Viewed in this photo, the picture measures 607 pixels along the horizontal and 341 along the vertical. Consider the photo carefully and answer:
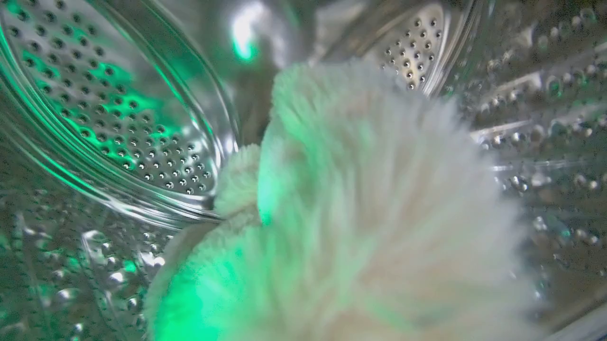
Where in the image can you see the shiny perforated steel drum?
[118, 119]

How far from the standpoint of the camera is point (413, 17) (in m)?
0.289

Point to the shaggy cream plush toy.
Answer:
[369, 198]
